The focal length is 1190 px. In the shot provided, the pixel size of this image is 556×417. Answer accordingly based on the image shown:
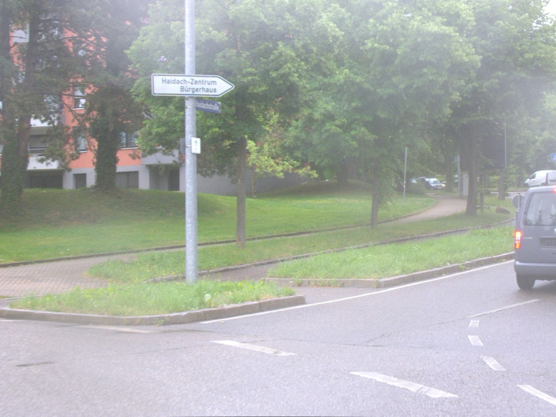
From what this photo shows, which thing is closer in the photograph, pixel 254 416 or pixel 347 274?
pixel 254 416

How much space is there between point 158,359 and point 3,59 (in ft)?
97.9

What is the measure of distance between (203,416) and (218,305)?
329 inches

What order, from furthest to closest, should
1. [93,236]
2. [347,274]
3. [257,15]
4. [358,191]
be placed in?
[358,191], [93,236], [257,15], [347,274]

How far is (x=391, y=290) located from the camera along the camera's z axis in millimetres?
21521

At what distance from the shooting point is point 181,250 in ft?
116

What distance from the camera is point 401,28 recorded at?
123 feet

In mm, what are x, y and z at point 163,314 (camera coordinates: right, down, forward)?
(-1541, 1415, 15961)

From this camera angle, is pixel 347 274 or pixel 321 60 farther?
pixel 321 60

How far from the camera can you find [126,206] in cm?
4726

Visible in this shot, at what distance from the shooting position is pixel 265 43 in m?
31.8

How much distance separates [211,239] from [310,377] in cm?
2770

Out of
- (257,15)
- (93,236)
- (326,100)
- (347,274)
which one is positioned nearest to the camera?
(347,274)

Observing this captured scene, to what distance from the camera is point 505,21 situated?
1876 inches

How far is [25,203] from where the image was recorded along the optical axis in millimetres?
43916

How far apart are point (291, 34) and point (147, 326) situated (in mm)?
17543

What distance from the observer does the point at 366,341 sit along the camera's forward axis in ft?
45.4

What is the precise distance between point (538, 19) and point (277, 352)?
36670 mm

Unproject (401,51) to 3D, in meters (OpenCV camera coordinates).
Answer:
(3.91, -4.93, 37.67)

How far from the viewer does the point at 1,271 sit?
28951 millimetres

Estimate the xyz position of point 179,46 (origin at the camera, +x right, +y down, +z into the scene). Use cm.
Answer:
(-267, -437, 3229)

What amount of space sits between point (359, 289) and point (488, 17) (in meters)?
27.3

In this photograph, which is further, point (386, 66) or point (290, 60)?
point (386, 66)
